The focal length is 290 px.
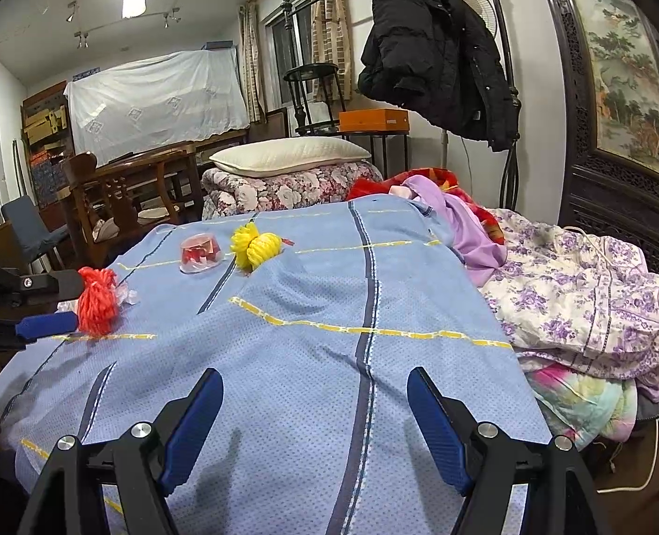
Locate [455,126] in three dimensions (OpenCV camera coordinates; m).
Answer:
(0.450, -0.509, 0.875)

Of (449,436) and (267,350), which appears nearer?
(449,436)

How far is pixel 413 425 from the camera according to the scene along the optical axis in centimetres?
12.3

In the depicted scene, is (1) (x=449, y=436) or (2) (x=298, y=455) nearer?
(1) (x=449, y=436)

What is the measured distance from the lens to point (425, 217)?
51.5 centimetres

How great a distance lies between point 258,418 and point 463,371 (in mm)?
118

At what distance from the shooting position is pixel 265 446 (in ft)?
0.382

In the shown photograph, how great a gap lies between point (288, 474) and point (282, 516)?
0.021 metres

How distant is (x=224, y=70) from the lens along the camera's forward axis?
261.0cm

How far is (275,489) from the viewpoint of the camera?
9.6 cm

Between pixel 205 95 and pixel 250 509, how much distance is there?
136.99 inches

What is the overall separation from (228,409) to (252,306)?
0.244 feet

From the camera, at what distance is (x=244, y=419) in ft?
0.430

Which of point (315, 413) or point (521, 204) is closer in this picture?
point (315, 413)

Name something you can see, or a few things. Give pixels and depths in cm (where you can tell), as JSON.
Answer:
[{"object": "painted panel", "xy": [625, 70]}, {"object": "lilac garment", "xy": [469, 231], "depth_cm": 56.5}, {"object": "red cloth", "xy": [373, 187]}, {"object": "light blue blanket", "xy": [315, 376], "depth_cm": 15.7}, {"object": "folded floral quilt", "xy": [292, 190], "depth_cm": 110.6}]

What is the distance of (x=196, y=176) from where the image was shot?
5.229ft

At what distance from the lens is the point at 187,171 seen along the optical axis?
5.082ft

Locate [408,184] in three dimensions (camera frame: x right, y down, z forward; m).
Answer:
(0.195, -0.207, 0.682)
